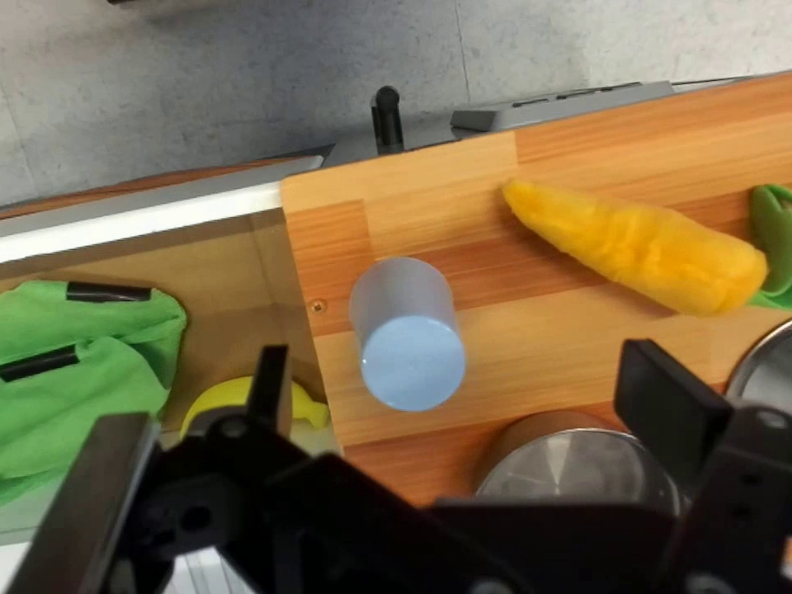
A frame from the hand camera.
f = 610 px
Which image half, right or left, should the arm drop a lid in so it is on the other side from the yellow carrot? left
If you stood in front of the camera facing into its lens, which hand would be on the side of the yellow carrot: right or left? left
